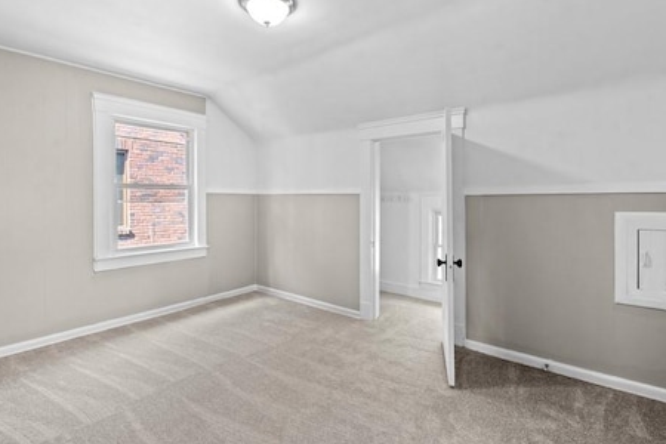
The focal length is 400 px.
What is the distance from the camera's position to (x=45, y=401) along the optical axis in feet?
8.22

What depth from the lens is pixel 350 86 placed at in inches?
141

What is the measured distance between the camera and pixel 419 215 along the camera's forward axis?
194 inches

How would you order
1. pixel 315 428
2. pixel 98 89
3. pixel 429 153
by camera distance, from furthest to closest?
pixel 429 153
pixel 98 89
pixel 315 428

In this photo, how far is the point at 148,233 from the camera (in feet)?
13.8

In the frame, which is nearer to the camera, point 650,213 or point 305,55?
point 650,213

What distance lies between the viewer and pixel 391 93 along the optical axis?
3.51 metres

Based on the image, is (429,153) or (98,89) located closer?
(98,89)

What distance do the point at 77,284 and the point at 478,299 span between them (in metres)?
3.49

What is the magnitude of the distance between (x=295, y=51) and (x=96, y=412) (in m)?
2.87

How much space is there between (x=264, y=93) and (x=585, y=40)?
110 inches

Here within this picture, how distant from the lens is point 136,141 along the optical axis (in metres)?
4.04

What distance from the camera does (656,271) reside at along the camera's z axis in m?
2.60

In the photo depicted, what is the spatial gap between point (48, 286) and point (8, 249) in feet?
1.44

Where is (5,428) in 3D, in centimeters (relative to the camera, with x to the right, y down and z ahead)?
(-180, 113, 222)

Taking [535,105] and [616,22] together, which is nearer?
[616,22]

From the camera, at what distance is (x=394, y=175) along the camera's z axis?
4.98 m

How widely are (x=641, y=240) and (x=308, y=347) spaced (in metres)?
2.51

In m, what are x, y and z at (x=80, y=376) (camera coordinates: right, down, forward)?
(-1.78, 1.08, 2.84)

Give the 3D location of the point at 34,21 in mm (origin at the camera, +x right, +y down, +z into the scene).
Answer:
(-2039, -1372, 2649)

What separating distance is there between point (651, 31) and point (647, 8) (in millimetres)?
176

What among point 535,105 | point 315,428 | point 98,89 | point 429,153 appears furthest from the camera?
point 429,153

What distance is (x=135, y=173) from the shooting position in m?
4.01
